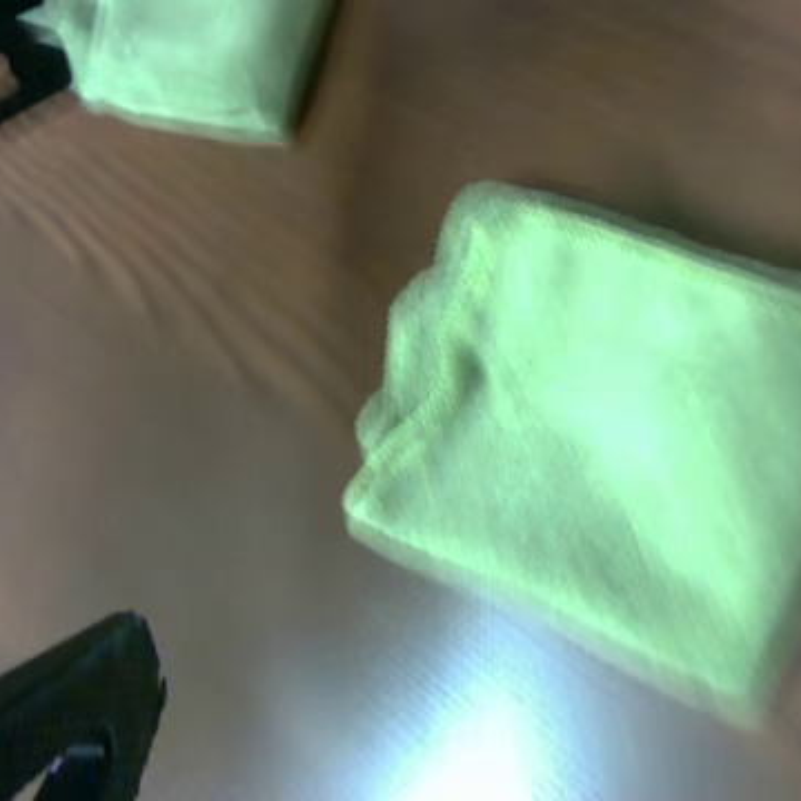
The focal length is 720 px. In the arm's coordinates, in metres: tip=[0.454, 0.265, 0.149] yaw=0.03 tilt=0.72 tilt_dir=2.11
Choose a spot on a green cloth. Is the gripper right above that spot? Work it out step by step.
Green cloth: at (621, 419)
Where the gripper would land: (662, 593)
Error right in the image ~ -0.010 m
Error up in the image ~ 0.051 m
Image right, in the arm's axes = (cos(yaw), sin(yaw)) = (cos(0.03), sin(0.03)) = (1.000, 0.030)
Image up, in the arm's axes = (-sin(yaw), cos(yaw)) = (-0.030, 1.000)
Move = error right * image right + error up * image up = -0.010 * (1.000, 0.030) + 0.051 * (-0.030, 1.000) = (-0.012, 0.051) m
Target = tip + move = (0.454, 0.265) + (-0.012, 0.051) = (0.442, 0.316) m
Distance to move = sqrt((-0.012)**2 + 0.051**2) = 0.052 m
Lined up (within 0.02 m)? 0.052 >= 0.02, so no
